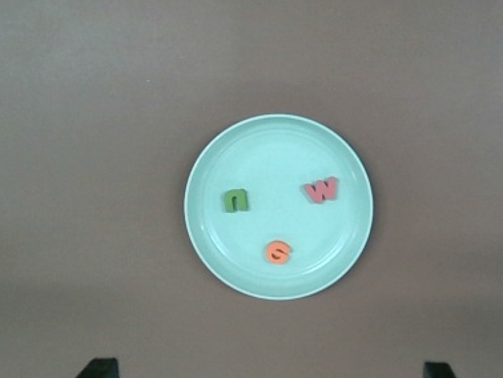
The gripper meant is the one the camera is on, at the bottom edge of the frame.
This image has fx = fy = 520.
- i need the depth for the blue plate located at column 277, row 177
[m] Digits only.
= 0.557
